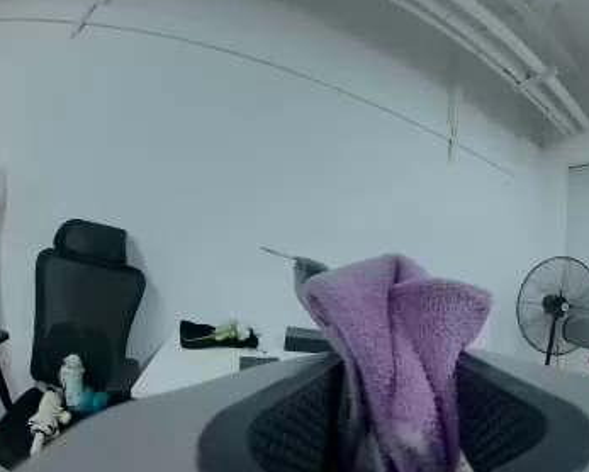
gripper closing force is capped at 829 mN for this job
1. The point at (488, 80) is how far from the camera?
I'd estimate 1.61 metres.
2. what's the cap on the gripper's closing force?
829 mN
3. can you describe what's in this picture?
a gripper is holding up a fuzzy purple cloth in a white-walled room, with a black office chair with toys on it to the left, a white table behind, and a fan on the right.
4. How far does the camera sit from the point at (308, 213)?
That's 1.36 metres.
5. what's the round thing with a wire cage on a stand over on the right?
it's a fan.
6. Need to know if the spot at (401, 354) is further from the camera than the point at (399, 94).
No
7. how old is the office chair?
i can't tell the chair's age from a photo.
